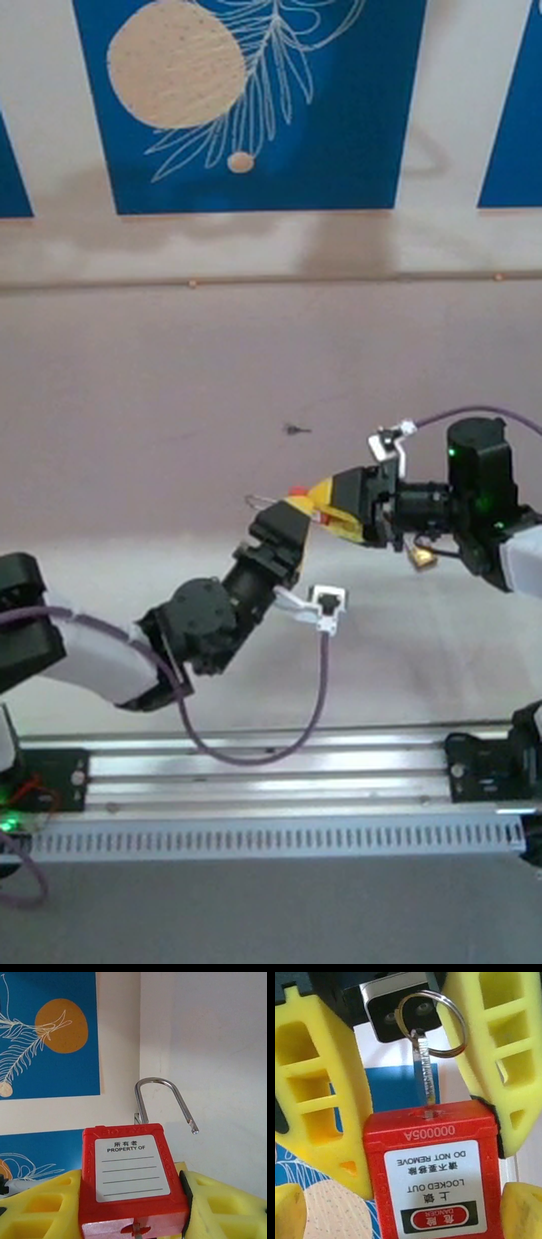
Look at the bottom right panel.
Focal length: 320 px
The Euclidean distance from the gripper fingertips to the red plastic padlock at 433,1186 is 1.0 cm.
